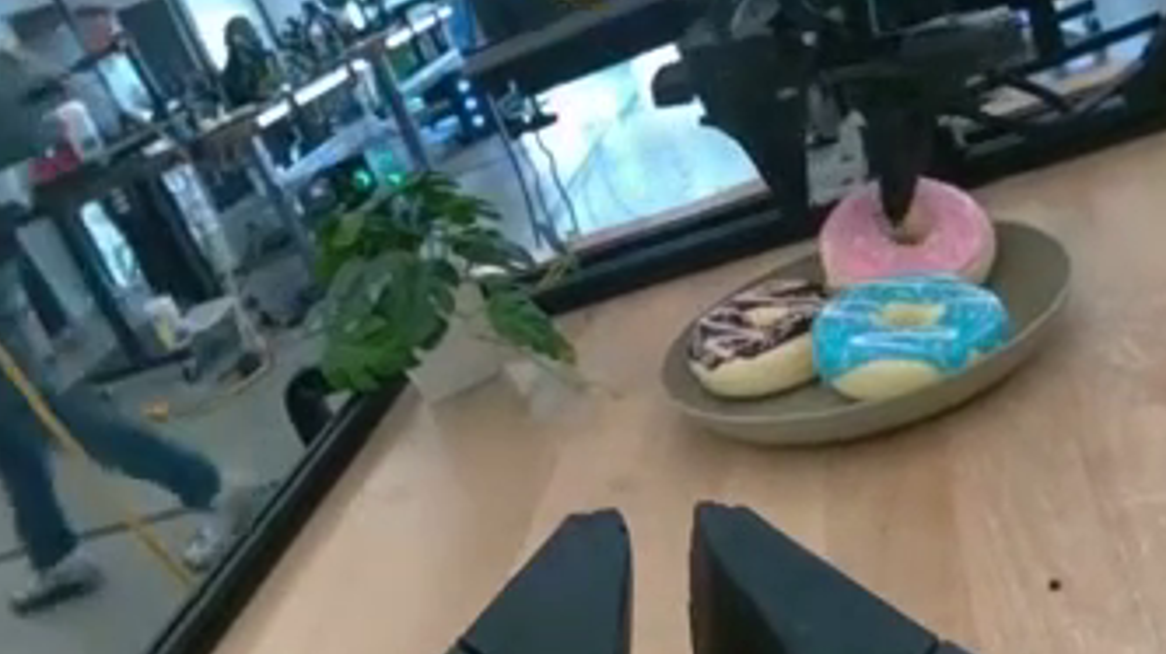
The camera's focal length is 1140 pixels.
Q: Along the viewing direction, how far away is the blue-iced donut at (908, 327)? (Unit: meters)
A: about 0.486 m
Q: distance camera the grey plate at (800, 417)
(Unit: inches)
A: about 18.8 in
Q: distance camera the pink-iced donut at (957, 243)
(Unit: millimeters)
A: about 536 mm
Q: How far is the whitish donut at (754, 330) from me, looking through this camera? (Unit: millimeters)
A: about 555 mm
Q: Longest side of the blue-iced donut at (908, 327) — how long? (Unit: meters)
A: about 0.079 m
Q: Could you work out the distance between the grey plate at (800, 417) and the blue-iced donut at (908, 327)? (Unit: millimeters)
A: about 63 mm
